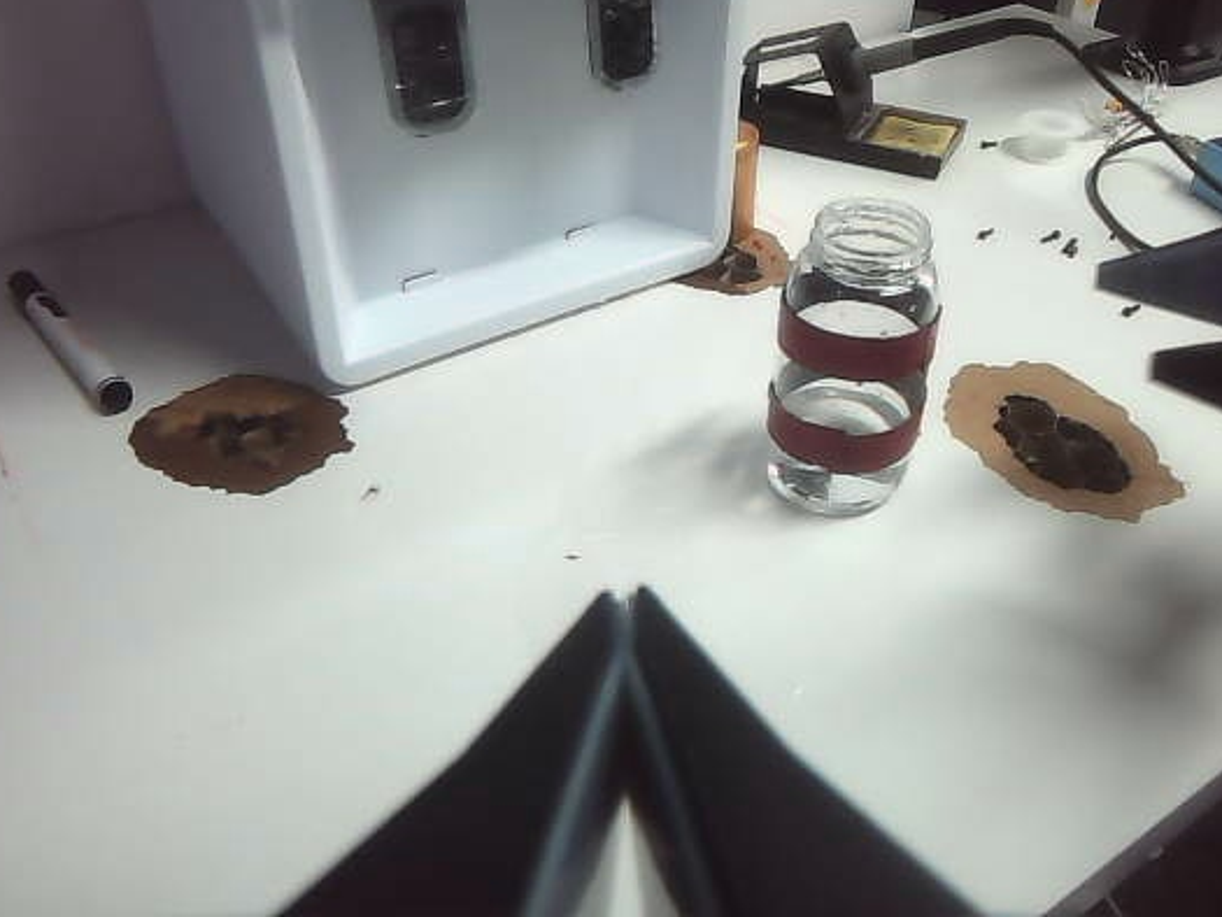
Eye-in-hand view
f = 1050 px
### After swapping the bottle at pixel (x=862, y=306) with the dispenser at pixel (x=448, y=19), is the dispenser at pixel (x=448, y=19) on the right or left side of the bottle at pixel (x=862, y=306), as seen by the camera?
Right

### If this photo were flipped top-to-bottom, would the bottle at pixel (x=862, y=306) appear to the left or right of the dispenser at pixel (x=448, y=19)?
Right

